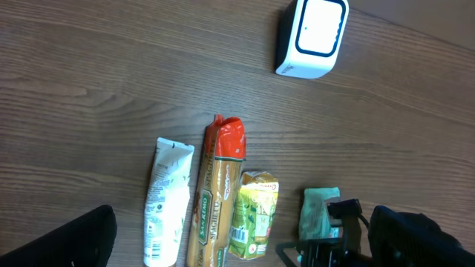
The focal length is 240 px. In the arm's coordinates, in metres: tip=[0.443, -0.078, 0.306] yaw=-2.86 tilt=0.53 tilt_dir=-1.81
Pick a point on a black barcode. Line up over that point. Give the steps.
Black barcode: at (240, 233)
Where the gripper would land: (186, 157)
Error right in the image ≈ 0.082 m
Error up in the image ≈ -0.119 m
Image right, in the arm's axes = (cos(yaw), sin(yaw)) = (cos(-2.86), sin(-2.86)) = (-0.961, -0.278)
Image up, in the arm's axes = (-sin(yaw), cos(yaw)) = (0.278, -0.961)
Move = error right · image right + error up · image up = 0.082 · (-0.961, -0.278) + (-0.119) · (0.278, -0.961) = (-0.112, 0.092) m
New position = tip + move = (0.443, -0.078) + (-0.112, 0.092) = (0.331, 0.014) m
Length of the move = √((-0.112)² + 0.092²) = 0.145 m
Lined up already (within 0.02 m)? 0.145 ≥ 0.02, so no
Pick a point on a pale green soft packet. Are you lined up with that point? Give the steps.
Pale green soft packet: at (315, 229)
Where the gripper would land: (186, 157)
Error right in the image ≈ 0.225 m
Error up in the image ≈ -0.133 m
Image right, in the arm's axes = (cos(yaw), sin(yaw)) = (cos(-2.86), sin(-2.86)) = (-0.961, -0.278)
Image up, in the arm's axes = (-sin(yaw), cos(yaw)) = (0.278, -0.961)
Move = error right · image right + error up · image up = 0.225 · (-0.961, -0.278) + (-0.133) · (0.278, -0.961) = (-0.253, 0.065) m
New position = tip + move = (0.443, -0.078) + (-0.253, 0.065) = (0.190, -0.013) m
Length of the move = √((-0.253)² + 0.065²) = 0.261 m
Lined up (within 0.02 m)? 0.261 ≥ 0.02, so no
